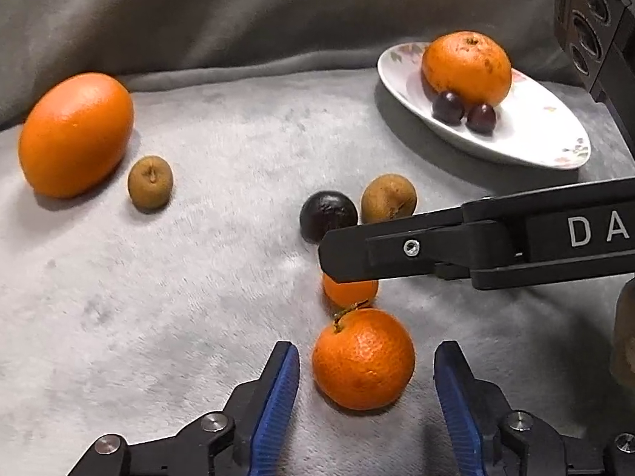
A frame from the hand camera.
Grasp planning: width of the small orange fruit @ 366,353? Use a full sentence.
The estimated width of the small orange fruit @ 366,353 is 3.4cm.
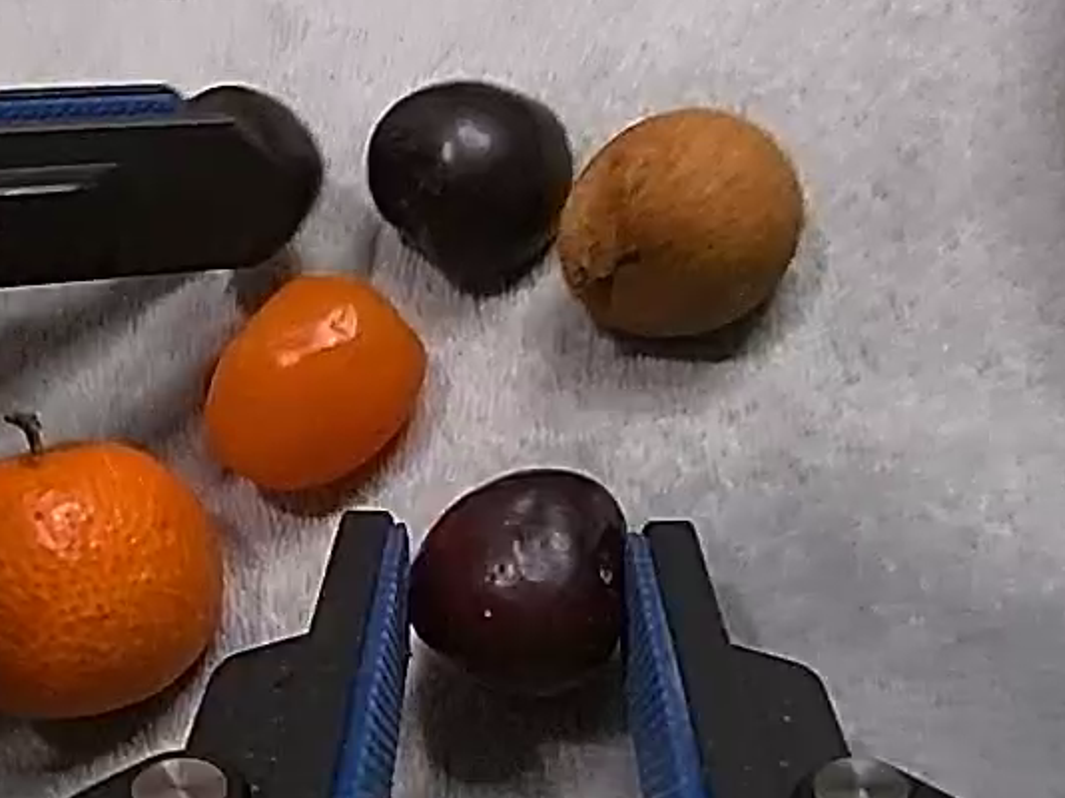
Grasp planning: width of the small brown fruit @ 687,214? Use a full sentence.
The estimated width of the small brown fruit @ 687,214 is 2.9cm.
